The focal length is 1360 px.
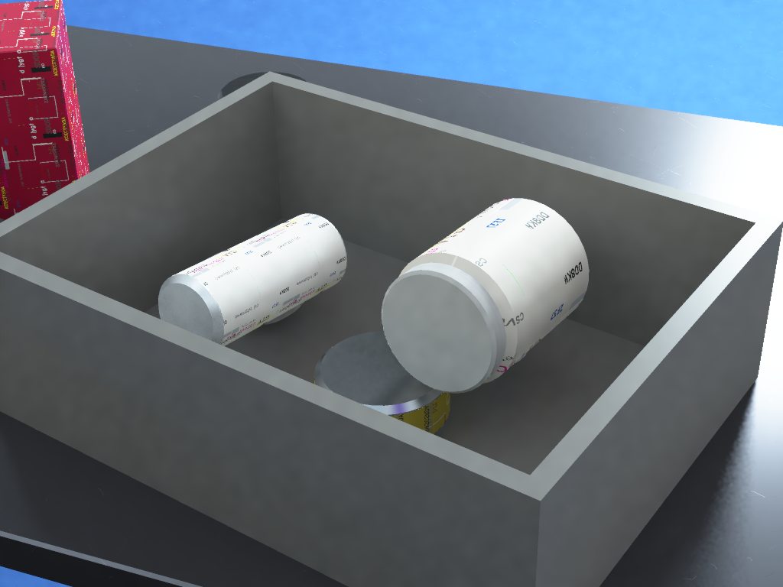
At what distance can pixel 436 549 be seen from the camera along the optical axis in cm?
68.0

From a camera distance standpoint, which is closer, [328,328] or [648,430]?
[648,430]

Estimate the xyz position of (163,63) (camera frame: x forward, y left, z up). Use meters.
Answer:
(1.323, 0.222, 0.225)

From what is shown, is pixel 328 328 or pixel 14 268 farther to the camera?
pixel 328 328

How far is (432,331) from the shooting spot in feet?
2.58

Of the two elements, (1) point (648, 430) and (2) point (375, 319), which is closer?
(1) point (648, 430)

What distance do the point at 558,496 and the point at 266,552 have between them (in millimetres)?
201

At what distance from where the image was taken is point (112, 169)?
2.923ft

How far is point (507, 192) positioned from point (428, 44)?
2081mm

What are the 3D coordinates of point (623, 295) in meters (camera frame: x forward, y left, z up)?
(0.905, -0.155, -0.001)

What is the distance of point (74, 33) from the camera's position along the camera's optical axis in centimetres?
138.8

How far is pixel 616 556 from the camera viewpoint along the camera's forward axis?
74.7cm

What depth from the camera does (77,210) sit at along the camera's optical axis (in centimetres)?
87.0

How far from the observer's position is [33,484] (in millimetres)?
814

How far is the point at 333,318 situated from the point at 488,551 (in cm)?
32.3

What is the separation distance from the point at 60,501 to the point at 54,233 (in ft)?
0.56

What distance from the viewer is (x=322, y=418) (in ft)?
2.24

